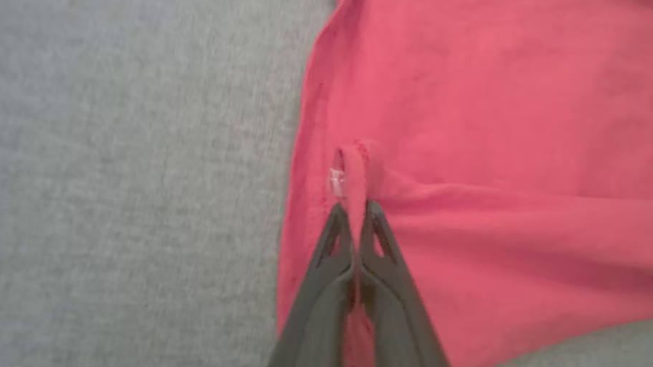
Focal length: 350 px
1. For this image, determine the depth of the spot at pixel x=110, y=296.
Around 0.104 meters.
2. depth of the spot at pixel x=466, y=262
Around 0.127 meters.
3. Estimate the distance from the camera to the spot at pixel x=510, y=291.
Around 0.127 meters.
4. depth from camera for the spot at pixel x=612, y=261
Around 0.132 meters.
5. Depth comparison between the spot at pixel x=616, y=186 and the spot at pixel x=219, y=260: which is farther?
The spot at pixel x=616, y=186.
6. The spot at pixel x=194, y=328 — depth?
Around 0.106 meters.
